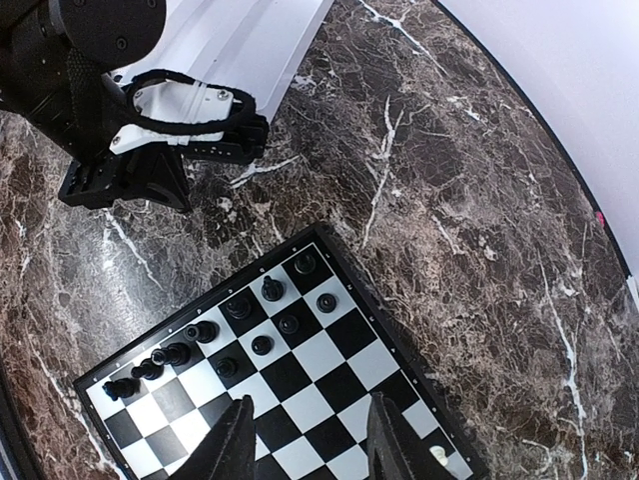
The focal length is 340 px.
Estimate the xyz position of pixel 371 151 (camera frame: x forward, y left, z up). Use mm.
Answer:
(325, -61, 87)

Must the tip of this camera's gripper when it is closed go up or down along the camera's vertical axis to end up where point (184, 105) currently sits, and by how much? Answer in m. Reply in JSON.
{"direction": "up", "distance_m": 0.133}

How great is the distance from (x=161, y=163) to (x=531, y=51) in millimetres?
430

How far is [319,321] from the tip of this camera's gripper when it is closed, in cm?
17.6

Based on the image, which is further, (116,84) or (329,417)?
(329,417)

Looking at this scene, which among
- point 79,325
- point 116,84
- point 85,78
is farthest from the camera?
point 79,325

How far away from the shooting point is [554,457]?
24.5 centimetres

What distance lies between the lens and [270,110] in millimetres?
311

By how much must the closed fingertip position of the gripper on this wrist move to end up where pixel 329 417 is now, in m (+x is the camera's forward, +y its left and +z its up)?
(0.156, -0.015, -0.089)

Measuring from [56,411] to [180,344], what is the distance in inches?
7.16

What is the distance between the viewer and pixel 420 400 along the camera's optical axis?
9.93 inches

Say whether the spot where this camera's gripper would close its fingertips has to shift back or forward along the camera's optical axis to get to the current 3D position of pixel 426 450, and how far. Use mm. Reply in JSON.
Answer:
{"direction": "back", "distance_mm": 29}

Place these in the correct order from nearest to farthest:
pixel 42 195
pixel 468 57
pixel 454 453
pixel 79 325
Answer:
1. pixel 454 453
2. pixel 79 325
3. pixel 42 195
4. pixel 468 57

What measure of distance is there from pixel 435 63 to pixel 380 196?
0.196 m

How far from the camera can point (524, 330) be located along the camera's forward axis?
0.280 meters

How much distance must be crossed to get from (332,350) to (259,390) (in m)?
0.068

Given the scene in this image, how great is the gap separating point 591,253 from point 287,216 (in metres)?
0.342

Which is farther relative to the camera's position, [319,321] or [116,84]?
[319,321]

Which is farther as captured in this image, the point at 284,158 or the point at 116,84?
the point at 284,158

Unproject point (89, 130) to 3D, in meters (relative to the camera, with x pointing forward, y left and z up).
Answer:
(0.167, 0.131, 0.065)

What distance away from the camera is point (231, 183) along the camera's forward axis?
1.041 feet

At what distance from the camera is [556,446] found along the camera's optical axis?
0.248 metres

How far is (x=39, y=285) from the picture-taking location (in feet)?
0.956

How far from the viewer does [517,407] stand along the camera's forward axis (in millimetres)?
262

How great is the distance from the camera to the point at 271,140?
32.8 centimetres

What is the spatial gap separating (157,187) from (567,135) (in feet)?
1.481

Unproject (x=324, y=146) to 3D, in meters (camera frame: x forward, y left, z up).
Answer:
(0.326, -0.014, 0.092)
